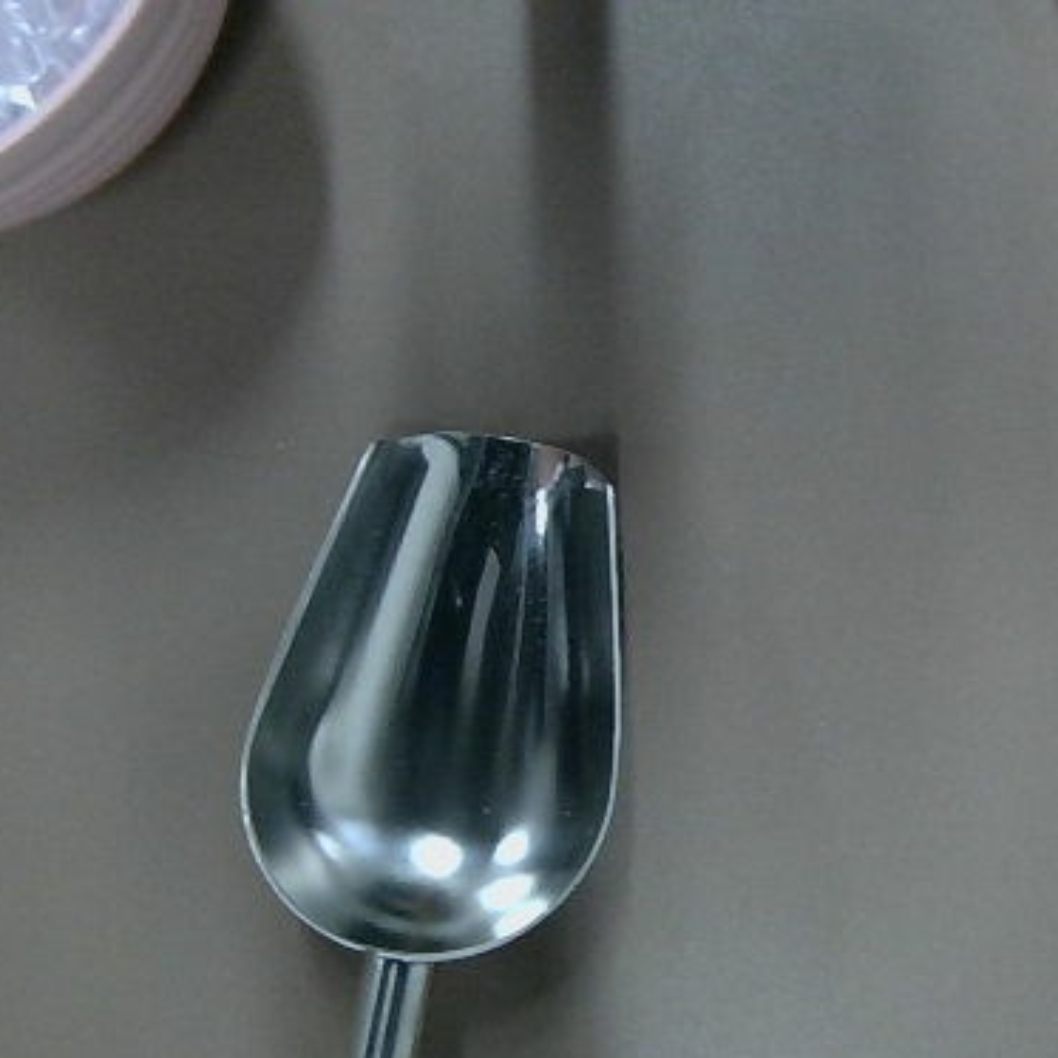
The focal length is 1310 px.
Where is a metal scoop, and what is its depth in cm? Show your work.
Position in the image: (432, 750)
Endpoints: (245, 818), (528, 926)
Apparent span = sqrt((528 - 245)^2 + (926 - 818)^2) = 303 px
Real span ≈ 7.8 cm
Depth = focal length * real span / apparent span = 1310 * 7.8 / 303 = 33.7 cm
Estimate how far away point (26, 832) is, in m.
0.383
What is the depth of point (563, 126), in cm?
38.1
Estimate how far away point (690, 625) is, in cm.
38.0
